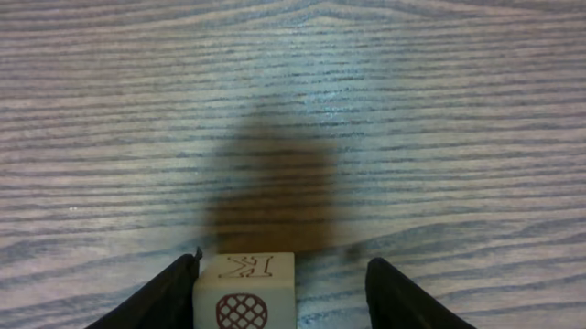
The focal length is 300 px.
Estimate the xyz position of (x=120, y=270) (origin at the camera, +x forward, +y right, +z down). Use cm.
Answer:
(11.6, -6.7, 4.2)

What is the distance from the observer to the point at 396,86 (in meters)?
0.113

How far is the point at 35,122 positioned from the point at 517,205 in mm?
190

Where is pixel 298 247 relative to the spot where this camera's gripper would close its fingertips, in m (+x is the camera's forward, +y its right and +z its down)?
(0.020, 0.003, -0.002)

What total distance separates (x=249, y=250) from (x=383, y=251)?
0.052 metres

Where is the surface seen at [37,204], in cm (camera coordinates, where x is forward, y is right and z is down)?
(11.5, -9.9, 1.6)

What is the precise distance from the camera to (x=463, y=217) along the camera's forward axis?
11.4 centimetres

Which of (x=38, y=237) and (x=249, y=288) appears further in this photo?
(x=38, y=237)

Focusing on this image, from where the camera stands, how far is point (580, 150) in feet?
0.369

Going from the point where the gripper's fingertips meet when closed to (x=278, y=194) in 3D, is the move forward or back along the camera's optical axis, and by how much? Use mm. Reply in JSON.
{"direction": "forward", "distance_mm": 19}

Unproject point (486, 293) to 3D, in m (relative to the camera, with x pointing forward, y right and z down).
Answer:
(0.115, 0.076, 0.051)

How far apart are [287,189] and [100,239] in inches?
2.99

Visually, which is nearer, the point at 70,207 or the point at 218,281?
the point at 218,281

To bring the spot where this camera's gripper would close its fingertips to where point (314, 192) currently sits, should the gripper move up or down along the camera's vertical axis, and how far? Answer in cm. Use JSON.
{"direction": "up", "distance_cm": 2.4}

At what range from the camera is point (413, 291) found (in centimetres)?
6.9

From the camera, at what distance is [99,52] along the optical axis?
0.372ft

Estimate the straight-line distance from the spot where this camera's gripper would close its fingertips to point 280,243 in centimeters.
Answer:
2.1

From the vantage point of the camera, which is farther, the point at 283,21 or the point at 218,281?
the point at 283,21

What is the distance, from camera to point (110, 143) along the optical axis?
0.376 feet

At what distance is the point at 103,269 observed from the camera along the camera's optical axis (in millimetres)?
116

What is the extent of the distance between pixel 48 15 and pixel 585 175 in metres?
0.215

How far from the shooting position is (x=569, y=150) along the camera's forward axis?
11.3 centimetres

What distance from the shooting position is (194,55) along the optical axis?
113mm

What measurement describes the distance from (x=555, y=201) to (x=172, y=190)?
0.148 meters

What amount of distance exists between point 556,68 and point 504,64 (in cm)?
2.0
